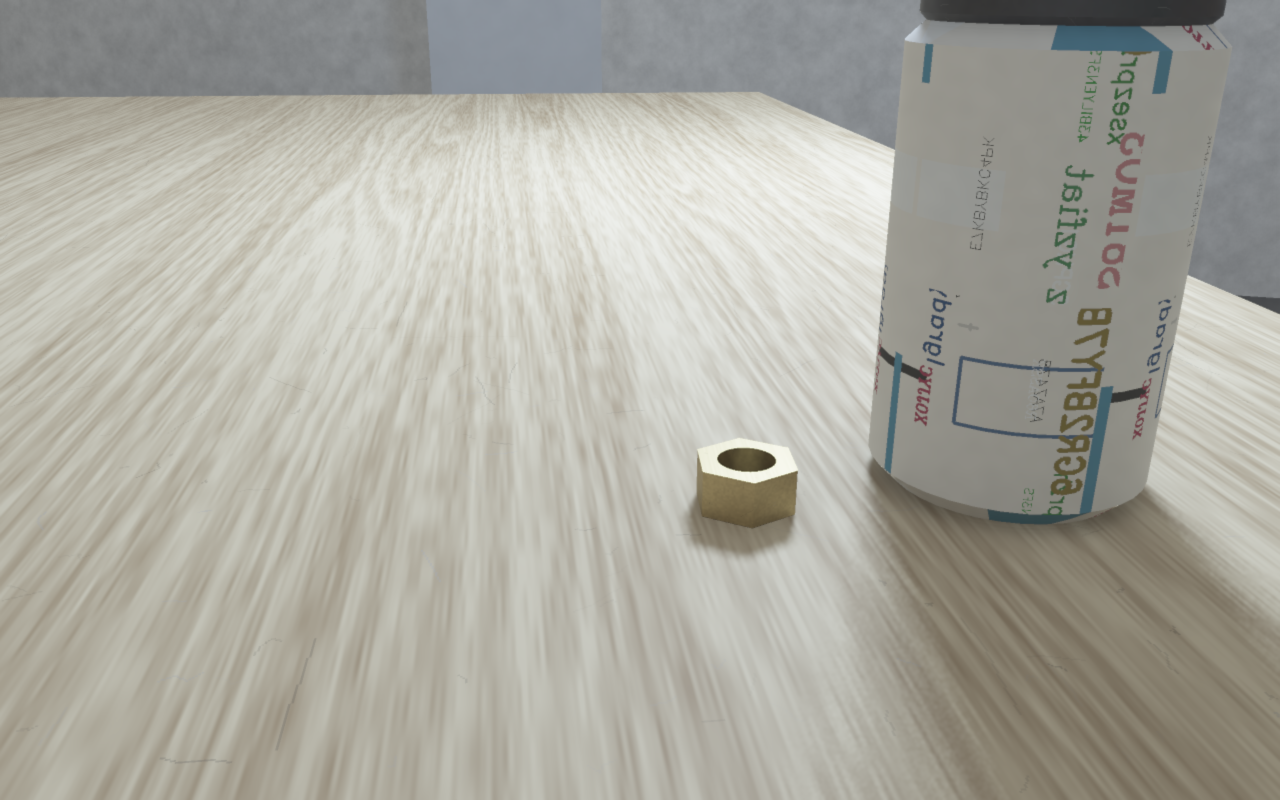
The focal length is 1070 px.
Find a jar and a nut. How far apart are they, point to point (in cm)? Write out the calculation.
Jar: pixel (1040, 248), depth ≈ 25.7 cm
Nut: pixel (746, 489), depth ≈ 28.2 cm
Offset in the image plane ≈ 9.1 cm
Depth offset = 28.2 - 25.7 = 2.5 cm
Total distance = √(offset in the image plane² + depth offset²) = √(9.1² + 2.5²) = 9.4 cm
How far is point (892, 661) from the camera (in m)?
0.23
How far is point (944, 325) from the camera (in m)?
0.28
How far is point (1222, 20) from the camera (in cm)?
270.4
